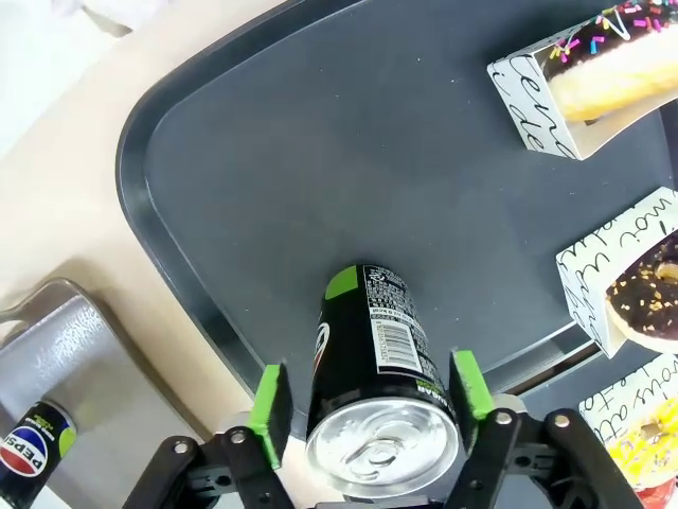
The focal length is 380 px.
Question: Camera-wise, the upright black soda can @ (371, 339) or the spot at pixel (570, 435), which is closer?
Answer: The spot at pixel (570, 435).

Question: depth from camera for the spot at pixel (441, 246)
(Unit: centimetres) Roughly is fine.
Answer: 21 centimetres.

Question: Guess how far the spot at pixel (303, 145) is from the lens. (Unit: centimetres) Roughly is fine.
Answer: 19 centimetres.

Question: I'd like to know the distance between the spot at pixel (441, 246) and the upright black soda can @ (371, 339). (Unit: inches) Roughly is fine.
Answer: 4 inches.

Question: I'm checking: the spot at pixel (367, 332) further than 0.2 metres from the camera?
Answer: No.

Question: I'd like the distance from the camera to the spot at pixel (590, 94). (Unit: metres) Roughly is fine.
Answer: 0.11 metres.

